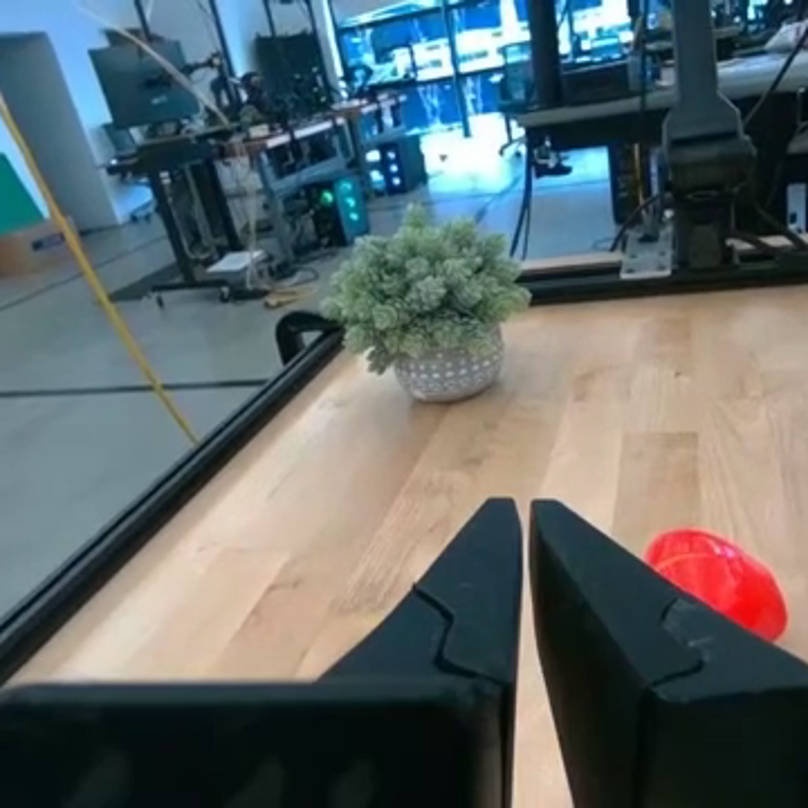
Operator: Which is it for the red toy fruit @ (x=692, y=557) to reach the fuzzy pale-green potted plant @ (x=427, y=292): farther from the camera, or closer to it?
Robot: farther
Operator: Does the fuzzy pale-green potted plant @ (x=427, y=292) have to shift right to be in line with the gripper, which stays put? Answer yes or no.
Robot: Yes.
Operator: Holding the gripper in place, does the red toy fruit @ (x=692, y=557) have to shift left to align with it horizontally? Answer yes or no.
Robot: Yes.
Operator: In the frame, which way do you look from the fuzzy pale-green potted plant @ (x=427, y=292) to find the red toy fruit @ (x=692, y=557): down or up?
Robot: down
